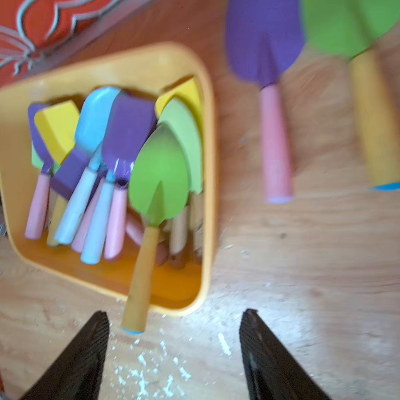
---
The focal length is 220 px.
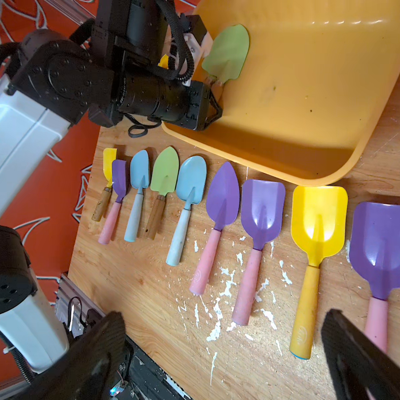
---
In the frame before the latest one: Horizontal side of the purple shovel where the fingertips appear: left
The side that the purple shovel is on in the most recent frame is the right.
